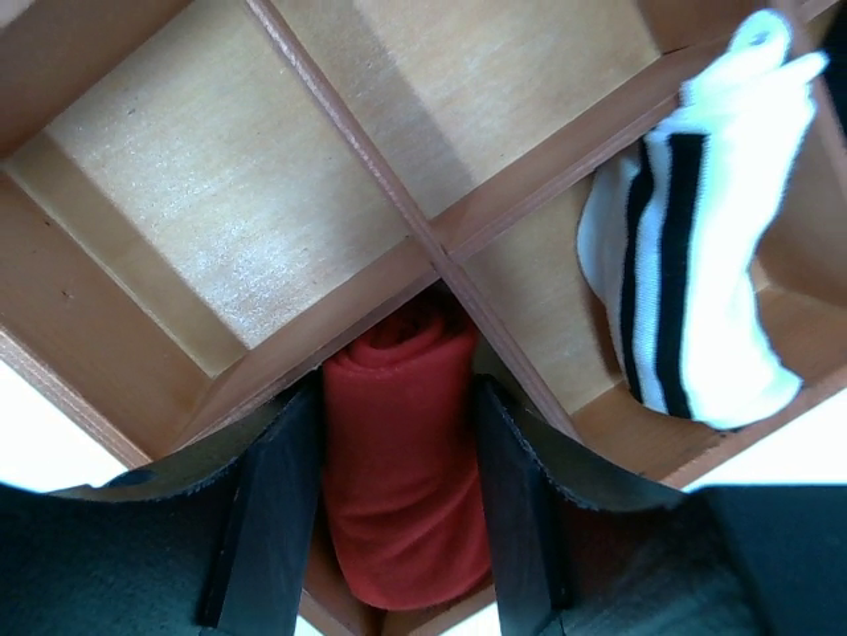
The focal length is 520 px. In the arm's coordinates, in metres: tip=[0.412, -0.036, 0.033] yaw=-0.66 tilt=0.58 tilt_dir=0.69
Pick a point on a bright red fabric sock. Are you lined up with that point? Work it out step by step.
Bright red fabric sock: at (396, 504)
Going straight down, the gripper lands at: (401, 383)
Gap right in the image: about -0.004 m
Gap up in the image: about -0.023 m
Image right, in the arm's axes = (cos(yaw), sin(yaw)) = (cos(-0.66), sin(-0.66)) = (0.790, -0.613)
Image up, in the arm's axes = (-sin(yaw), cos(yaw)) = (0.613, 0.790)
Move = gap right * image right + gap up * image up = -0.004 * (0.790, -0.613) + (-0.023) * (0.613, 0.790) = (-0.017, -0.016) m
New position = tip + move = (0.412, -0.036) + (-0.017, -0.016) = (0.395, -0.052) m
Length of the move = sqrt((-0.017)^2 + (-0.016)^2) = 0.023 m
Lined up (within 0.02 m)? 0.023 >= 0.02, so no
